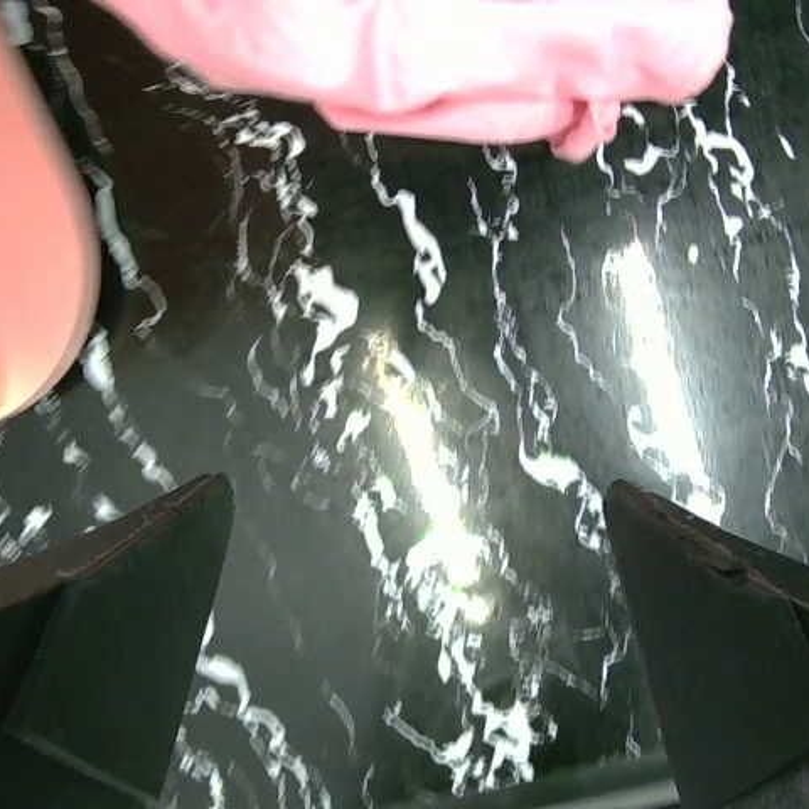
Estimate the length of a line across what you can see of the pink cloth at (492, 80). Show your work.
Physical span ≈ 19.4 cm
Edges: (206, 80), (710, 80)
Span in pixels = 710 − 206 = 504 px
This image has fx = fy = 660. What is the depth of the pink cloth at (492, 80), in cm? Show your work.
Distance from the camera = focal length × physical span / span in pixels = 660 × 19.4 / 504 = 25.4 cm
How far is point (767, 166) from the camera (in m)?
0.292
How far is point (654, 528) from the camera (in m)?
0.121
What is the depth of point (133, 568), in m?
0.100
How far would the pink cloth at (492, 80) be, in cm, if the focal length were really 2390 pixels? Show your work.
Distance from the camera = focal length × physical span / span in pixels = 2390 × 19.4 / 504 = 92.0 cm
